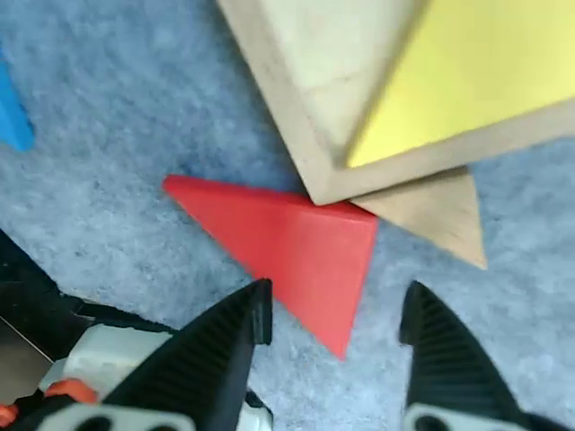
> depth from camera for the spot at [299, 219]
Somewhere near 129 millimetres.
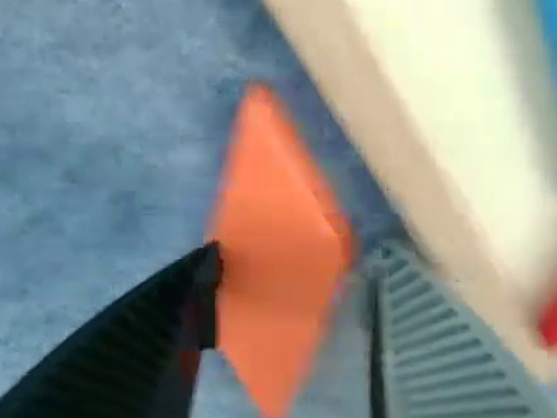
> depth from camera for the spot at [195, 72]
Somewhere near 103 millimetres.
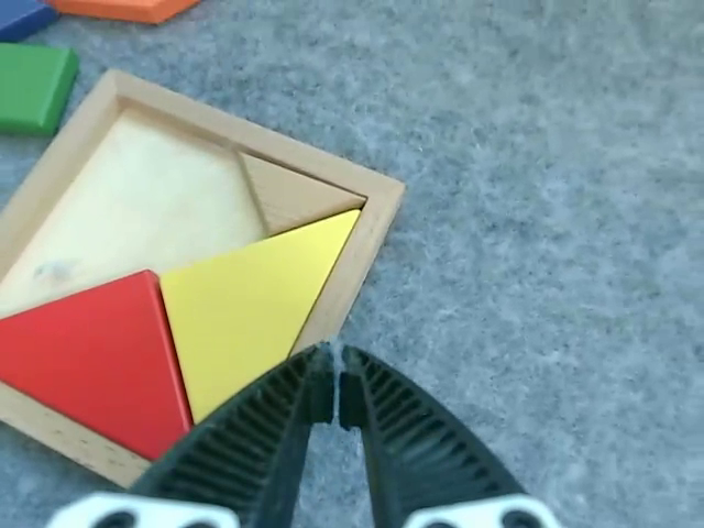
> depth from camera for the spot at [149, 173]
Somewhere near 178 millimetres.
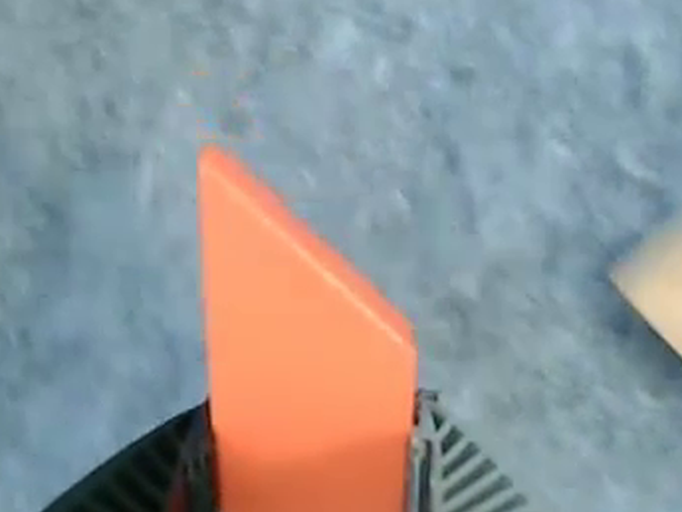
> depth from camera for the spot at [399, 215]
Somewhere near 158 millimetres.
